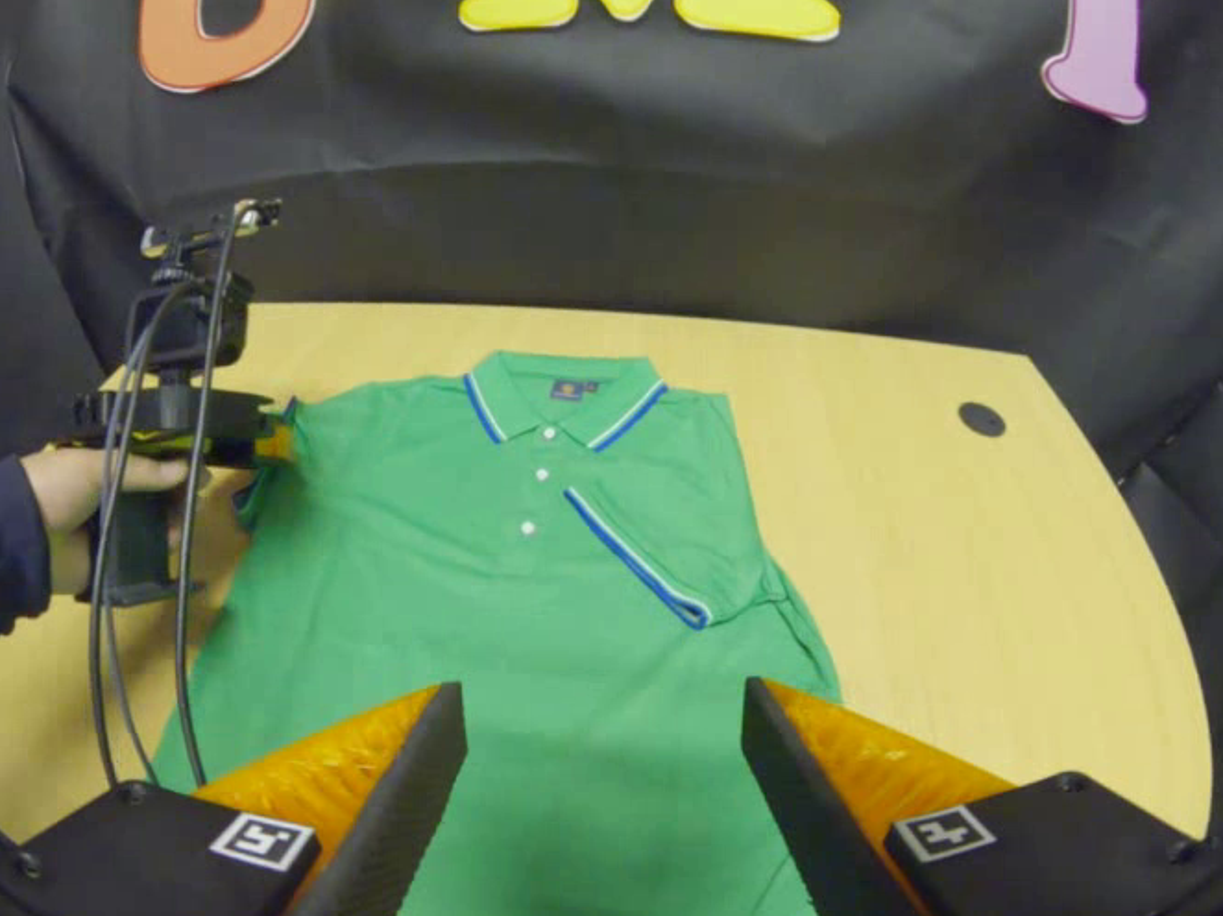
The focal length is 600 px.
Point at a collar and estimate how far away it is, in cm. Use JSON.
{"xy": [510, 401], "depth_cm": 50.6}
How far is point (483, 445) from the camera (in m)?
0.468
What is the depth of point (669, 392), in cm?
53.1
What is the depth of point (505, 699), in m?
0.303
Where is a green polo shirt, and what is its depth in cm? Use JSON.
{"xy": [503, 549], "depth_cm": 38.7}
